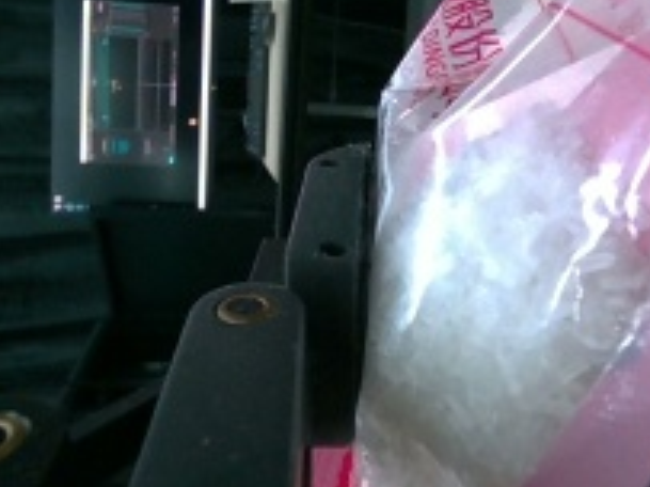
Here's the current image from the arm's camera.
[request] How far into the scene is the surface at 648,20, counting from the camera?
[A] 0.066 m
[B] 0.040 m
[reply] A
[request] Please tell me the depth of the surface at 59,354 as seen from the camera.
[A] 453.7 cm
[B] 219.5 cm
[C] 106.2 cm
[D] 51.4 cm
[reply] B
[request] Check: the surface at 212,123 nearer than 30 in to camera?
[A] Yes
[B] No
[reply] B
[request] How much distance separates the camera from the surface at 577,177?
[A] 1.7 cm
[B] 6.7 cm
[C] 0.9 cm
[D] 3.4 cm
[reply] B
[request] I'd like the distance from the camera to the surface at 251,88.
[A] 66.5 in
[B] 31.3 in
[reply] A
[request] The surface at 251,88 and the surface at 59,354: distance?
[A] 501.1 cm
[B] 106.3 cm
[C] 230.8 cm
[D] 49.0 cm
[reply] B
